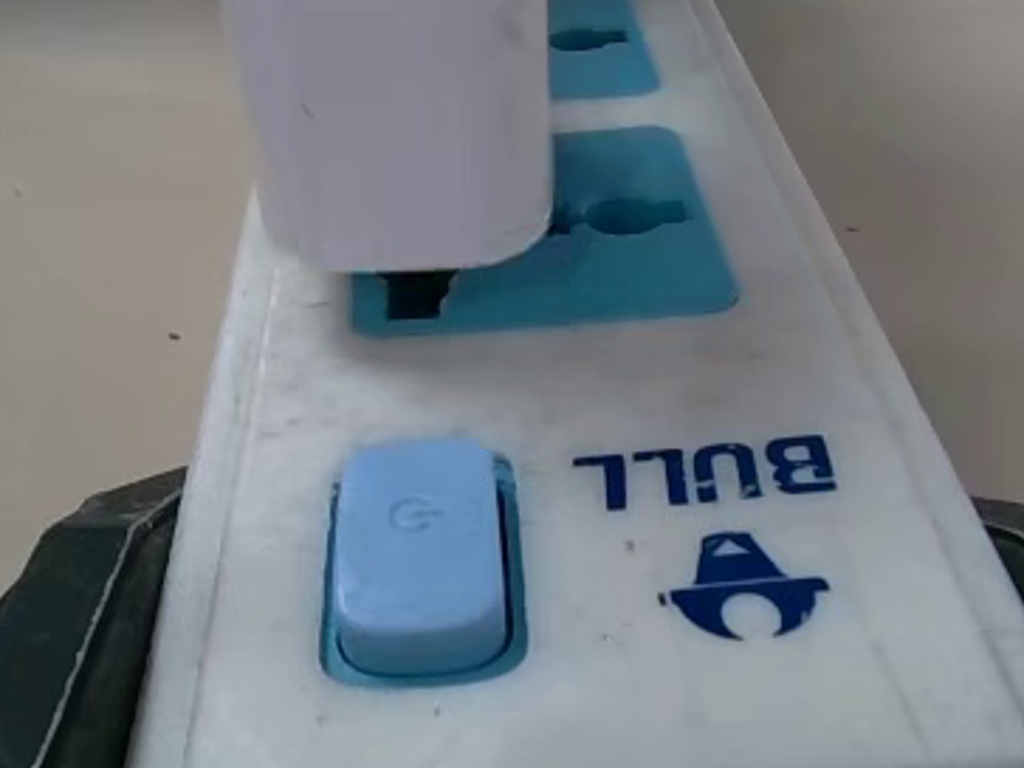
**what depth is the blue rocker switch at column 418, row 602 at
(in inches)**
About 2.6 inches.

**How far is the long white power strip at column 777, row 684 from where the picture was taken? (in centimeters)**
Estimated at 6.4 centimeters.

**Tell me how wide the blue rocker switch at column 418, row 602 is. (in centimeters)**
Close to 1.1 centimeters.

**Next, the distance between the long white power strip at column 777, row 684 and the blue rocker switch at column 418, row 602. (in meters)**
Looks like 0.021 meters.

